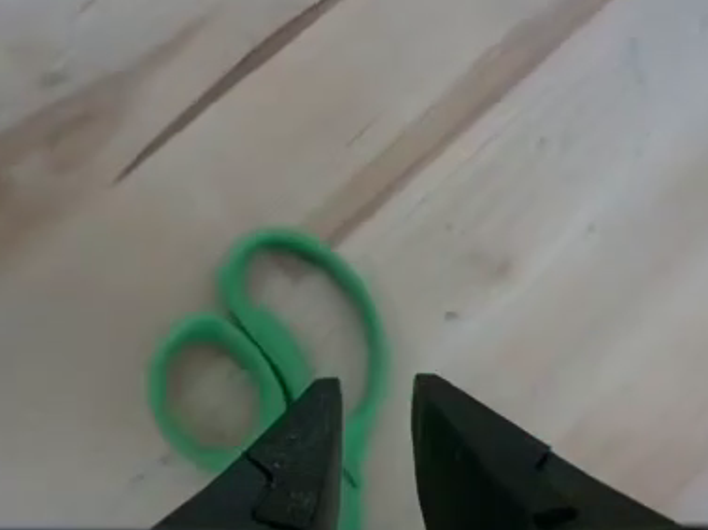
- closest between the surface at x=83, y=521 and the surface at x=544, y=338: The surface at x=83, y=521
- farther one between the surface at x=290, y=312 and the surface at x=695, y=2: The surface at x=695, y=2
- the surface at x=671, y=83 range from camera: 7.1 inches
